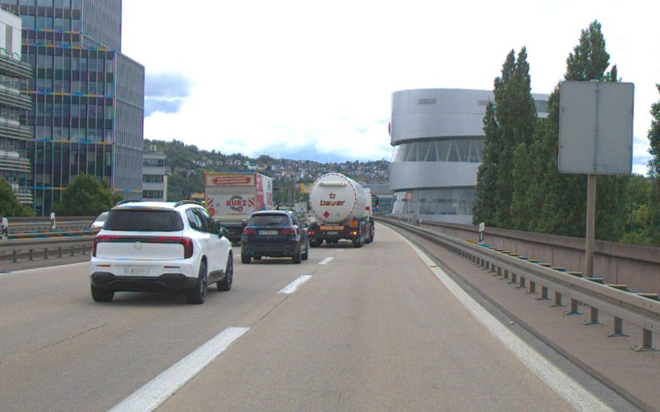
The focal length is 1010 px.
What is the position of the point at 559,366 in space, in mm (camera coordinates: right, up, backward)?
(2419, -1610, -10503)

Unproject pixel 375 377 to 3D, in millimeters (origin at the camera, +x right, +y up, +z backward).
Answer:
(435, -1556, -9561)

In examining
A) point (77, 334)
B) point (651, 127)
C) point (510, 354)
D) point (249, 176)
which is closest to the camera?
point (510, 354)

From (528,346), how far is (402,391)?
3.58m

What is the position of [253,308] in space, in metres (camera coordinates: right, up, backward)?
(-1.25, -1.59, -16.52)

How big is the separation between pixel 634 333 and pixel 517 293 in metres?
6.47

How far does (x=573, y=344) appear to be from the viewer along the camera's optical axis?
11.7 metres

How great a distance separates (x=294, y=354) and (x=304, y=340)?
1.38 m

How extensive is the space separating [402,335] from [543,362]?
262 cm

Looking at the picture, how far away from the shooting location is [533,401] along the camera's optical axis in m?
8.42

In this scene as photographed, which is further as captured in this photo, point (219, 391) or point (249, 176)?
point (249, 176)

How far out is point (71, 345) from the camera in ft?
38.2

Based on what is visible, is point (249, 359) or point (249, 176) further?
point (249, 176)

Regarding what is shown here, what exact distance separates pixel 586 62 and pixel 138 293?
63252mm

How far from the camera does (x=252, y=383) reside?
9150mm

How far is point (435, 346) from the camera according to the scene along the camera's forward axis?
39.3 feet

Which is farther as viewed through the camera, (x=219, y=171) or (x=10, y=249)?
(x=219, y=171)

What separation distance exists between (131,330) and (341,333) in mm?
2756

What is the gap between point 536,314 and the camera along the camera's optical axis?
15.0 metres

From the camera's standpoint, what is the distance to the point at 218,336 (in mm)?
12655

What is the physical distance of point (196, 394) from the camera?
28.1ft

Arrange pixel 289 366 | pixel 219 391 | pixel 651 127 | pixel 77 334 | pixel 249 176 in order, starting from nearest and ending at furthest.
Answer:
pixel 219 391, pixel 289 366, pixel 77 334, pixel 651 127, pixel 249 176

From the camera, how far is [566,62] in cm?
7417
